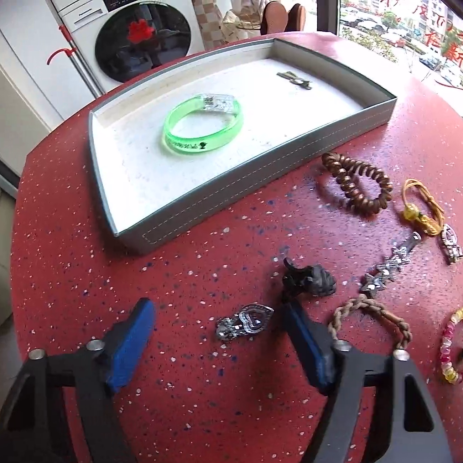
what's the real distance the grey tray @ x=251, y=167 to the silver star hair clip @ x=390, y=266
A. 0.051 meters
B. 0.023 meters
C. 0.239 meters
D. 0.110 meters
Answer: D
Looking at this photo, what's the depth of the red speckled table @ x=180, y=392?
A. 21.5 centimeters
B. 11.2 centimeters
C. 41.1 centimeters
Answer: B
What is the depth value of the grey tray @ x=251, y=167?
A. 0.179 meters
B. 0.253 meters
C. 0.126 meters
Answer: C
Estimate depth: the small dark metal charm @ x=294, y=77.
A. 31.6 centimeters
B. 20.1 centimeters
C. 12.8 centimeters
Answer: B
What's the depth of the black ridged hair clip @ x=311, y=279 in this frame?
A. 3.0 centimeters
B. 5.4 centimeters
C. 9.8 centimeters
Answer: C
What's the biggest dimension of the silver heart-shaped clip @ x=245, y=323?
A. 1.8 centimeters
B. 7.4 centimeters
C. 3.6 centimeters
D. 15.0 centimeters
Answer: C
